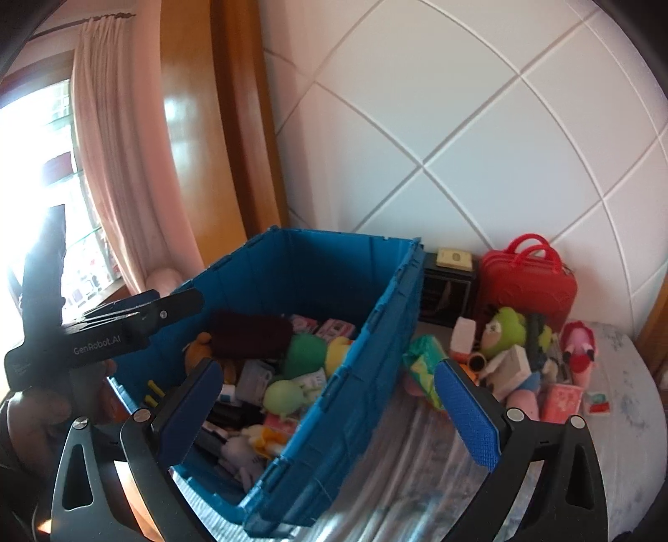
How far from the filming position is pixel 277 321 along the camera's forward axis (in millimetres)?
534

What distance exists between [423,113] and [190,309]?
0.703 metres

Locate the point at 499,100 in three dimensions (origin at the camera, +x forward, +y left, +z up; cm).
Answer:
(42.3, -44.3, 47.8)

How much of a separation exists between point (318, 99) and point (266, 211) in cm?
39.7

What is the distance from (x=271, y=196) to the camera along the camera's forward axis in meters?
0.751

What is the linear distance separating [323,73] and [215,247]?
72.8 cm

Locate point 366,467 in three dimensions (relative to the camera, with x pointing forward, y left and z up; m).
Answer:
(0.403, -0.072, -0.353)

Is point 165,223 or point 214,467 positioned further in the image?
point 165,223

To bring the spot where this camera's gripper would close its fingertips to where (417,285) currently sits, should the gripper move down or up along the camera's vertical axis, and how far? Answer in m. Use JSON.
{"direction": "up", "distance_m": 0.036}

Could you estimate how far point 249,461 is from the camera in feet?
1.012

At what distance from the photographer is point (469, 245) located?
2.249 feet

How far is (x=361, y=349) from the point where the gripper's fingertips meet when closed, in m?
0.168

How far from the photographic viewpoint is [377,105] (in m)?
0.576

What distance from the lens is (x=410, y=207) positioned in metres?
0.708

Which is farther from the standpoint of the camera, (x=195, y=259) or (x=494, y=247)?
(x=195, y=259)

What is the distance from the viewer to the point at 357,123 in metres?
0.629

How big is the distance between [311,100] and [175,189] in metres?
0.856

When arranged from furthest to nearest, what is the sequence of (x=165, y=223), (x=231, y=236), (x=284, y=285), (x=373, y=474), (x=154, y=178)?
(x=165, y=223) → (x=154, y=178) → (x=231, y=236) → (x=284, y=285) → (x=373, y=474)

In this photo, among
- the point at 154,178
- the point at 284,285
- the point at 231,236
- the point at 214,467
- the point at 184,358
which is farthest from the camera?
the point at 154,178

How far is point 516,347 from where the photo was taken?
1.405 feet

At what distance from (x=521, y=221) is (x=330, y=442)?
2.417ft

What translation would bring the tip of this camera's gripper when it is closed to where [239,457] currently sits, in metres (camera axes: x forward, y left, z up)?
(0.179, 0.136, -0.226)

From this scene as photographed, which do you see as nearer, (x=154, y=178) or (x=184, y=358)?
(x=184, y=358)

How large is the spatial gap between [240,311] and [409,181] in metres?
0.578

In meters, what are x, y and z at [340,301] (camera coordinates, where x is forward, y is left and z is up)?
(0.711, -0.032, -0.045)

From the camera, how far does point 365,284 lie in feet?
2.125

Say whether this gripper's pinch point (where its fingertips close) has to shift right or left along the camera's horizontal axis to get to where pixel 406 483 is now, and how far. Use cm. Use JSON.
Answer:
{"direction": "right", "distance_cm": 14.5}
